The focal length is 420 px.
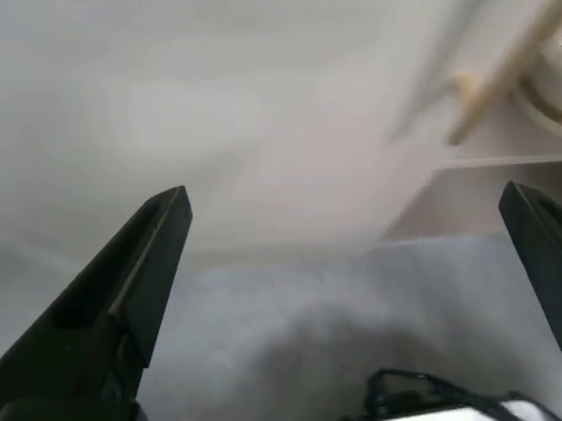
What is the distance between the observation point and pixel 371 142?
0.930ft

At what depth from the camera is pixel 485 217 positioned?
68.5 centimetres

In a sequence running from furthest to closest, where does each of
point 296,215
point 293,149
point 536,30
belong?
point 296,215 → point 293,149 → point 536,30

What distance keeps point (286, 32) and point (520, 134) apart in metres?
0.352

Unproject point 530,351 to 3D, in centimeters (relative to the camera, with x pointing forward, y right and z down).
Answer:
(74.5, 46.9, 26.6)

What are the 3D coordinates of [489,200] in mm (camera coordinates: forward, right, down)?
(695, 358, -17)

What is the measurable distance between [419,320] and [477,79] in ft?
2.078

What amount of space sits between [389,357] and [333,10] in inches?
27.58

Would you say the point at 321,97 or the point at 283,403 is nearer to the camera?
the point at 321,97

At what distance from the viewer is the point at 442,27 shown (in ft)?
0.575

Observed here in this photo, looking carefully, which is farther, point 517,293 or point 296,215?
point 517,293

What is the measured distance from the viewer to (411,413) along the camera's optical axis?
1.660ft

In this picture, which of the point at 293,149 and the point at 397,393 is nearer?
the point at 293,149

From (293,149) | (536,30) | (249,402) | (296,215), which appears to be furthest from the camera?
(249,402)

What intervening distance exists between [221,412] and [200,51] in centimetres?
67.7

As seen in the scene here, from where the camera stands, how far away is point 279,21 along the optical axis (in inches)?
6.43

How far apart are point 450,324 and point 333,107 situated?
0.662 metres

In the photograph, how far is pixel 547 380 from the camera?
2.397 ft

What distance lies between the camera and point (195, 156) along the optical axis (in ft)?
0.894

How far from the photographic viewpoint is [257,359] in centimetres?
74.2

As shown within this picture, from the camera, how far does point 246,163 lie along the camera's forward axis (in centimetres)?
29.1

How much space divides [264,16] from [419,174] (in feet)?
0.803

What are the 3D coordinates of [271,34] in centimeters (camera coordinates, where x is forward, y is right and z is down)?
(17.0, -0.3, -7.0)
